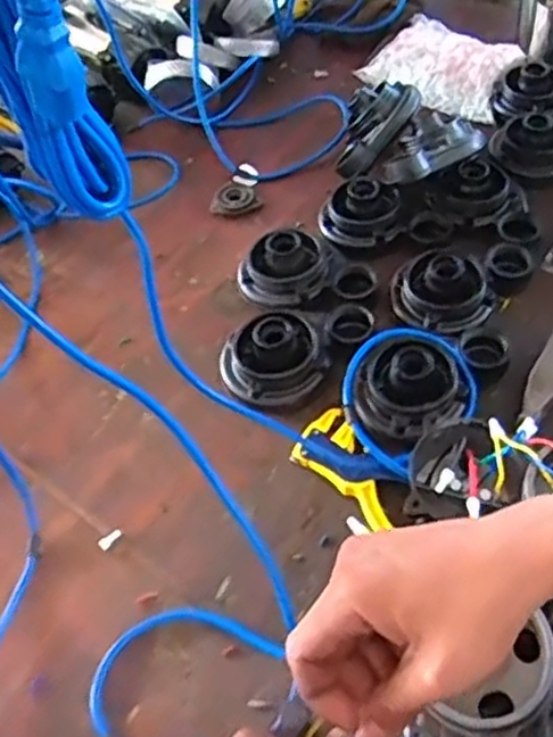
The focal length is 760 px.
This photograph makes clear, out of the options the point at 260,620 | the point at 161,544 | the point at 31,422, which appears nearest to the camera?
the point at 260,620

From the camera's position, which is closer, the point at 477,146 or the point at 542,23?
the point at 477,146

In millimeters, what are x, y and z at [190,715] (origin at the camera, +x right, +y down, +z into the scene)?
(-65, 277, 674)

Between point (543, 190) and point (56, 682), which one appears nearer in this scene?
point (56, 682)

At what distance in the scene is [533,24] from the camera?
41.96 inches

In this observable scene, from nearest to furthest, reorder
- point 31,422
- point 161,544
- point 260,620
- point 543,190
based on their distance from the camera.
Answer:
point 260,620, point 161,544, point 31,422, point 543,190

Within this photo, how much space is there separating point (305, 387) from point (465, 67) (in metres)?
0.61

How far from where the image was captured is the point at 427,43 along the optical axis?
1135 millimetres

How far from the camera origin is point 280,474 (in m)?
0.78

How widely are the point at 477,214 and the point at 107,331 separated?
1.542 feet

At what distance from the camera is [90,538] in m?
0.77

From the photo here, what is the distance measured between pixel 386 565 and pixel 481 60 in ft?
3.16

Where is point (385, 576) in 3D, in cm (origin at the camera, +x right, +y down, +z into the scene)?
(5.1, 9.1, 35.5)

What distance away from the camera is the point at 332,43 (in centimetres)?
127.1

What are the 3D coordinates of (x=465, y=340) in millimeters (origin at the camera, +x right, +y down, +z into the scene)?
(210, -34, 816)

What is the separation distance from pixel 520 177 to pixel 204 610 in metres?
0.67

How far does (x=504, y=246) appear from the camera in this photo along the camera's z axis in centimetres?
86.5

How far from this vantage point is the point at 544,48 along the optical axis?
1087 millimetres

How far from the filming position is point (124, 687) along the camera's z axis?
0.69 metres

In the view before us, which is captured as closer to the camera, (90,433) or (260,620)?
(260,620)

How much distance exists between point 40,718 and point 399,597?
18.12 inches

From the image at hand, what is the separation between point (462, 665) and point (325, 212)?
666mm

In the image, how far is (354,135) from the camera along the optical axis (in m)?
1.02
